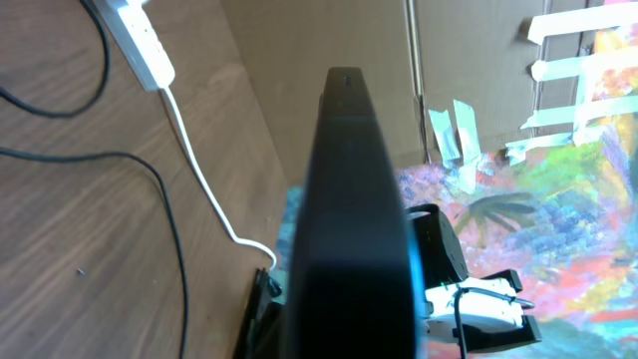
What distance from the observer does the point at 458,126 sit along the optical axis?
92.6cm

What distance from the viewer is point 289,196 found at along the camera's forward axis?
1.024 m

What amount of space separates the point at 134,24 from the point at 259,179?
453 millimetres

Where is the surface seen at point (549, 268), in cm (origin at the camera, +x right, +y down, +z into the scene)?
(89.3, 34.4, 124.7)

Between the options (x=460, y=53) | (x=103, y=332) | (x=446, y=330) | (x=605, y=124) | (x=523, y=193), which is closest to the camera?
(x=103, y=332)

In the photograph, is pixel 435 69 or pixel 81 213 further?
pixel 435 69

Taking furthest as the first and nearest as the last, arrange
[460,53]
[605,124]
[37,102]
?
[605,124] → [460,53] → [37,102]

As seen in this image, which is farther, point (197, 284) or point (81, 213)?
point (197, 284)

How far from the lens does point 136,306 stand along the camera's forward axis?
363 mm

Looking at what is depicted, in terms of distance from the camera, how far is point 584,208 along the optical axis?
3.543 ft

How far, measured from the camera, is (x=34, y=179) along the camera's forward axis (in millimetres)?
282

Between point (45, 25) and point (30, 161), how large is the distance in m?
0.144

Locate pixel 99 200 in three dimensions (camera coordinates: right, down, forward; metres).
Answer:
(-0.235, 0.022, 0.342)

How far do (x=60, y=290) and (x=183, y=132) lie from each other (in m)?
0.276

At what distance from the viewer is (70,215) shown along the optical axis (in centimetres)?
30.7

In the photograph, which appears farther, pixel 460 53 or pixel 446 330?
pixel 460 53

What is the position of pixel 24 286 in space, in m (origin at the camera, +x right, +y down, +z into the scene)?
(-0.239, 0.086, 0.260)

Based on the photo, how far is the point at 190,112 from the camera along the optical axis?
0.556 meters

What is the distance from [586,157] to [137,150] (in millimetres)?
1180

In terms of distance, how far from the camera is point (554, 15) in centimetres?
75.6

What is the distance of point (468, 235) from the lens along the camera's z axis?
3.836 feet

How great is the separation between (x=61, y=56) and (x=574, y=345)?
2.099 metres

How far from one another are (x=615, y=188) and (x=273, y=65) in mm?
1134
